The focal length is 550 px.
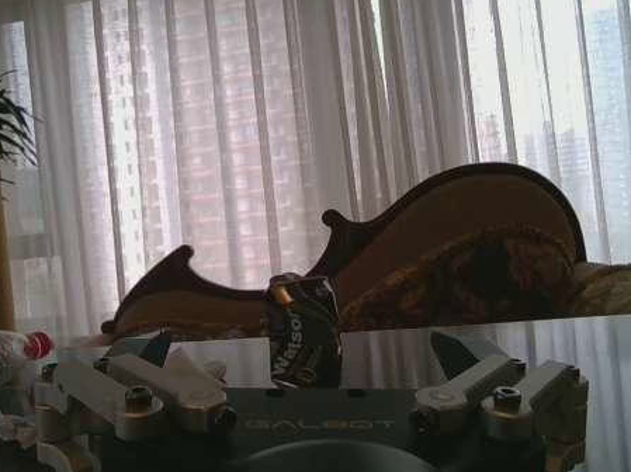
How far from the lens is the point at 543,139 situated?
2.410m

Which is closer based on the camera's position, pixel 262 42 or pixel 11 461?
pixel 11 461

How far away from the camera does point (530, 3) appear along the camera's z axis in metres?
2.397

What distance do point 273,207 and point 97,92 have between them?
103.4 cm

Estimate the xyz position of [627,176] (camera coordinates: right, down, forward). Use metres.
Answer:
(1.304, -0.254, 2.374)

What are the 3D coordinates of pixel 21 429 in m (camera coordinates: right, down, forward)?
(-0.215, 0.142, 0.390)

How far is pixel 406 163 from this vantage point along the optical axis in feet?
8.076

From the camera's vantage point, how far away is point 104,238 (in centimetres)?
259.1

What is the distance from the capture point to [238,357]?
0.580 metres

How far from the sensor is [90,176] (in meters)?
2.587

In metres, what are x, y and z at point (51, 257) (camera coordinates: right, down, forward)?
(-1.305, 0.108, 2.623)

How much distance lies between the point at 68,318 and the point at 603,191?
251.0 centimetres

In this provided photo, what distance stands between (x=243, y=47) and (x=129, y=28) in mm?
574

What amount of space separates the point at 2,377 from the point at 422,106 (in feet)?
7.189

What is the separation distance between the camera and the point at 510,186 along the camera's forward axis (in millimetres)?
1818

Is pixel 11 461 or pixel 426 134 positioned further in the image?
pixel 426 134

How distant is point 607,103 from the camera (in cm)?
237.4

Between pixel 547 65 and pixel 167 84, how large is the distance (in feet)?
5.582

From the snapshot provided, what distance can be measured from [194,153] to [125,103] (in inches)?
16.81

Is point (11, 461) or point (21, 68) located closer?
point (11, 461)

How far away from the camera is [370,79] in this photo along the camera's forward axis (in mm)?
2461
